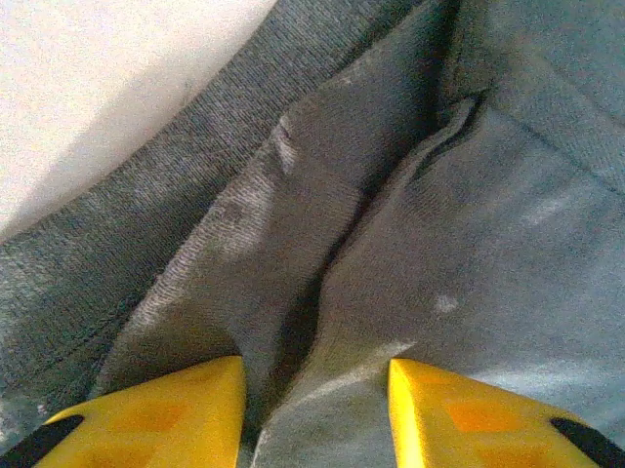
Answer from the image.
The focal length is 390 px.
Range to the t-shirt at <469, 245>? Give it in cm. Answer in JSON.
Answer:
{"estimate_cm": 8.7}
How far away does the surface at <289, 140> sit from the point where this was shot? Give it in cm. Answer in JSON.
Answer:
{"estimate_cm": 7.3}
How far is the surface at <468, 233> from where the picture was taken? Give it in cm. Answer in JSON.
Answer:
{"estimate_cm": 8.6}
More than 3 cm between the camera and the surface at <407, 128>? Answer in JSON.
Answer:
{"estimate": true}
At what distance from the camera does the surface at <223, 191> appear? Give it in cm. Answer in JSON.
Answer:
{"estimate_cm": 7.3}
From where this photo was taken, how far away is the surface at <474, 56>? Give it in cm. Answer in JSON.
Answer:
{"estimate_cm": 7.6}
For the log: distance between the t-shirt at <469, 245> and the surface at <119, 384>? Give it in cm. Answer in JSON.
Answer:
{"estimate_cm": 8.1}
